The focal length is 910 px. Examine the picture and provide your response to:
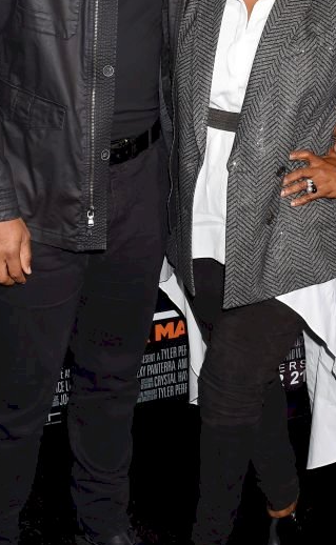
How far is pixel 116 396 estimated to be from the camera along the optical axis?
235cm

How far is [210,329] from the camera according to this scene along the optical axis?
2.17 metres

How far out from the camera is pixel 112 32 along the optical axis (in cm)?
189

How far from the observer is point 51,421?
9.48ft

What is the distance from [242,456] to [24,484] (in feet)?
1.77

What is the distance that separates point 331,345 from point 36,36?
99cm

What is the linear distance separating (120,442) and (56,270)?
23.1 inches

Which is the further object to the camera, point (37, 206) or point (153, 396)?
point (153, 396)

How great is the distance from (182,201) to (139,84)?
281 millimetres

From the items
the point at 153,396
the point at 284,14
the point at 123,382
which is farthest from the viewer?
the point at 153,396

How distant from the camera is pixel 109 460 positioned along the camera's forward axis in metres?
2.41

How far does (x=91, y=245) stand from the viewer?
6.59 ft

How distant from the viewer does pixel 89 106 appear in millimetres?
1912

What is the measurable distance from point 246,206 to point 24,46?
0.59 metres

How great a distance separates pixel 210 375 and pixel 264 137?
1.81 feet

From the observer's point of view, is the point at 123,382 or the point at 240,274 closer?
the point at 240,274

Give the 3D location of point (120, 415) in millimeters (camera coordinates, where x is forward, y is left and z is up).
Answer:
(2372, 122, -365)

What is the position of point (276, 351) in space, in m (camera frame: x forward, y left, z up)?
(2.05, -0.24, -0.18)

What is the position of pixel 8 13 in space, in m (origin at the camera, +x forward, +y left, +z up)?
(1.85, 0.33, 0.54)

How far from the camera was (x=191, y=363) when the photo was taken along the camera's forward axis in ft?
7.95

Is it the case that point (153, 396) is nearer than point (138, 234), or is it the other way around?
point (138, 234)

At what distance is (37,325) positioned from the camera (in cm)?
207

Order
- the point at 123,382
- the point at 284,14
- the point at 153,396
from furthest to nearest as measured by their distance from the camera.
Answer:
1. the point at 153,396
2. the point at 123,382
3. the point at 284,14
